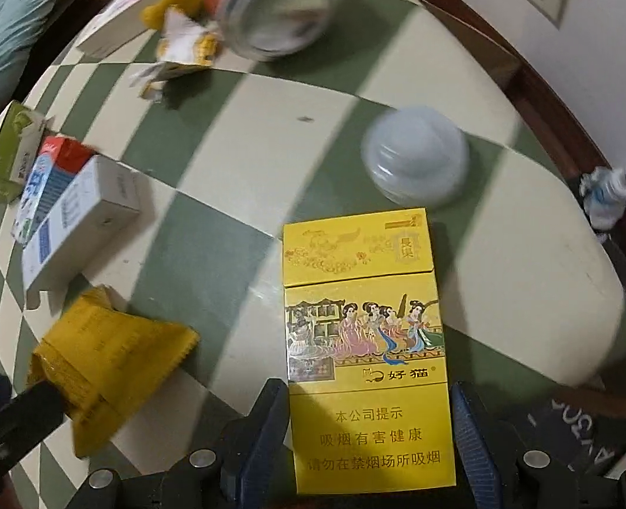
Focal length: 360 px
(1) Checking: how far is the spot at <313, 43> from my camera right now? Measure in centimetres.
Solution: 18.7 centimetres
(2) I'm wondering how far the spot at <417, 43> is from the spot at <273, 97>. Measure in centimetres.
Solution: 8.2 centimetres
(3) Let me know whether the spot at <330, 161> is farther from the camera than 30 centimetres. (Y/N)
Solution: N
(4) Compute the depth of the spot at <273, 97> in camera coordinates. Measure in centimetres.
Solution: 18.6 centimetres
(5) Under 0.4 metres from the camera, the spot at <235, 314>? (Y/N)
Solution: Y
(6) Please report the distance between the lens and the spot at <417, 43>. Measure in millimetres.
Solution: 164 millimetres
